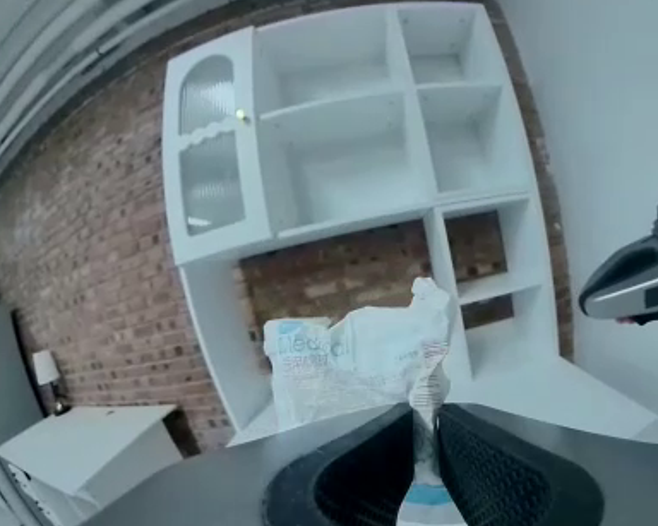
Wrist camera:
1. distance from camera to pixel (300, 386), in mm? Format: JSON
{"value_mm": 128}
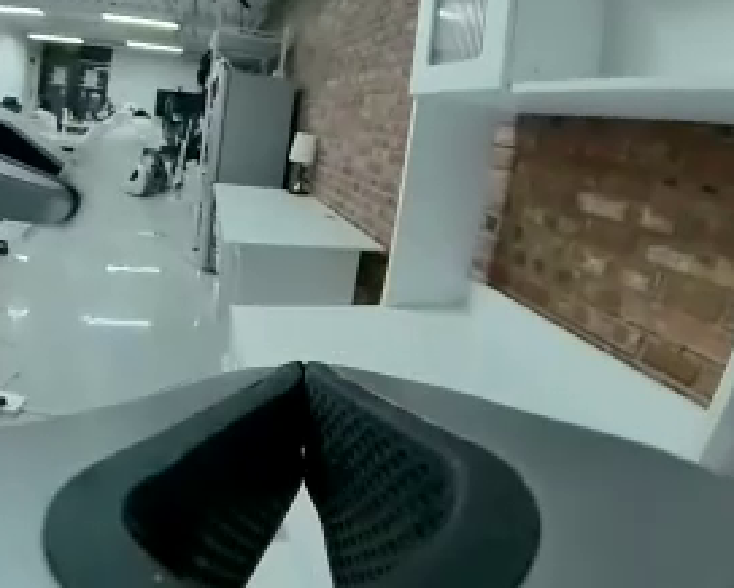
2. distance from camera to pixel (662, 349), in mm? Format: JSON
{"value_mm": 696}
